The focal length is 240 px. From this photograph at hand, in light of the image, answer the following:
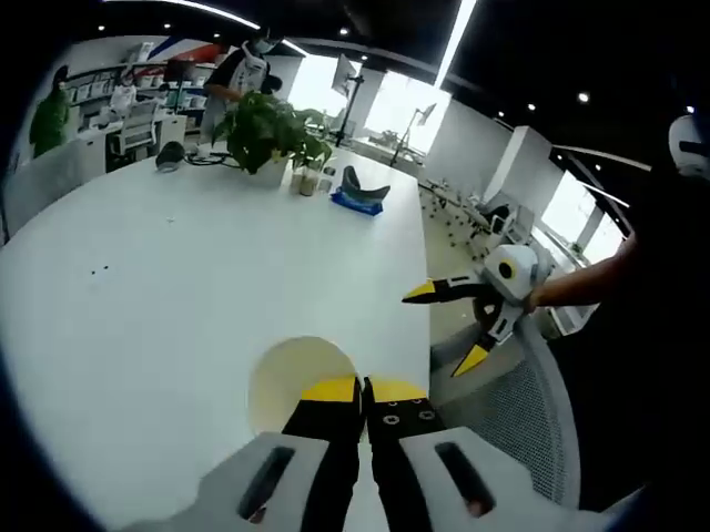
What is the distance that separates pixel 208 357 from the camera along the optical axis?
0.239 metres

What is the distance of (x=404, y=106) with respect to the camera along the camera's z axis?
14.982 ft

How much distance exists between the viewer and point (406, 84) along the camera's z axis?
4.304 meters

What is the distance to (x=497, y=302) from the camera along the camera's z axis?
0.986 ft

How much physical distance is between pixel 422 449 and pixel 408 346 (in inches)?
13.75

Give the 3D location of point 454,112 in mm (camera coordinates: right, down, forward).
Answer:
(2208, -3584, 4333)

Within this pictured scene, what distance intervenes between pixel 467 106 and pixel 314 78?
3683 millimetres

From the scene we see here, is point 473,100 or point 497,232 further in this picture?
point 473,100

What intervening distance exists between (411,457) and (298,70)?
6.491m

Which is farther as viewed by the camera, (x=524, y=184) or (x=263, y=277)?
(x=524, y=184)

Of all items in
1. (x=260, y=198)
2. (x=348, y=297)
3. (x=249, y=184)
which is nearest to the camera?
(x=348, y=297)

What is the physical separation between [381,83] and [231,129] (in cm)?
563.3

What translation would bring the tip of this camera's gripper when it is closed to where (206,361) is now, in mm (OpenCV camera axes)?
(-192, 73, 109)

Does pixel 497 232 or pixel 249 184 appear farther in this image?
pixel 497 232

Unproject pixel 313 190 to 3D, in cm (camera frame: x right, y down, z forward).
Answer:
(-15.4, -24.9, 73.9)

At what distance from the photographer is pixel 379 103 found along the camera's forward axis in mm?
4637

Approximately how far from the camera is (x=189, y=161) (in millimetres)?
690

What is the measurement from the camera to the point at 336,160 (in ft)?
4.419

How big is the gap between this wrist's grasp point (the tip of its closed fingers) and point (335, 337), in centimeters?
23.3

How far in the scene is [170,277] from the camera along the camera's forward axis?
0.301m

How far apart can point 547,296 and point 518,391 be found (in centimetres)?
18.0

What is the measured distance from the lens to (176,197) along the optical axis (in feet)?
1.582

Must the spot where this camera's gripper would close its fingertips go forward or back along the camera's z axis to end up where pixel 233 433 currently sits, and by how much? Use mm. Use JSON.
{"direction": "forward", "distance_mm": 55}

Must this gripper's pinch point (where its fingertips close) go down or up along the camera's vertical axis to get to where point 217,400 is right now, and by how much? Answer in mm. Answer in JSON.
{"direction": "down", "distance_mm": 107}

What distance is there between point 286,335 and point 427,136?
5678 mm

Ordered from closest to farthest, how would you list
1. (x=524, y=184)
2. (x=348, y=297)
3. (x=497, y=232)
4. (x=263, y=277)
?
(x=263, y=277) → (x=348, y=297) → (x=497, y=232) → (x=524, y=184)

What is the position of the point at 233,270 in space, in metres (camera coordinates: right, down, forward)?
(-0.225, 0.010, 0.375)
